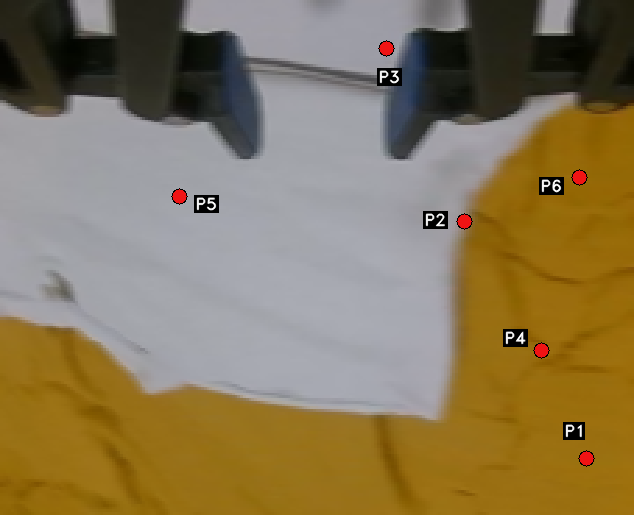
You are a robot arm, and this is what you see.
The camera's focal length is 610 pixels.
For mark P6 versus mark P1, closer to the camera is mark P6.
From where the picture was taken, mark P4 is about 32.3 cm away.
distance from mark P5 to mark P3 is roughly 14.4 cm
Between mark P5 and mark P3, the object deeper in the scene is mark P5.
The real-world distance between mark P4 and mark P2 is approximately 10.9 cm.
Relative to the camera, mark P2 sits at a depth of 26.6 cm.
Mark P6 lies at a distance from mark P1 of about 22.8 cm.
